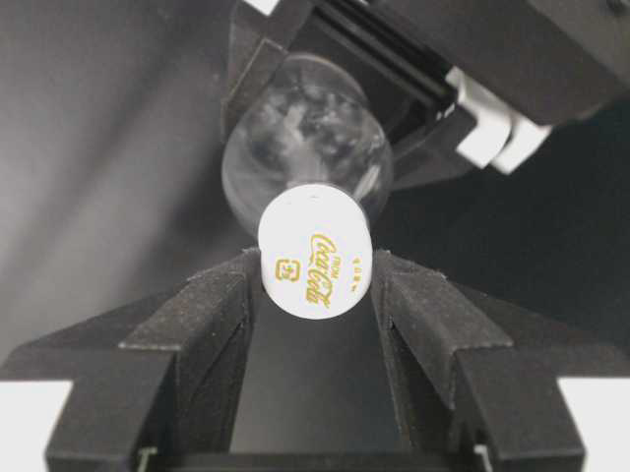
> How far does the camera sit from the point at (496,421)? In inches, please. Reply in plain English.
3.1 inches.
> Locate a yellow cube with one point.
I'd need a view that shows the yellow cube, and this one doesn't.
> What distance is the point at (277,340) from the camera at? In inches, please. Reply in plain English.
I'd say 15.9 inches.
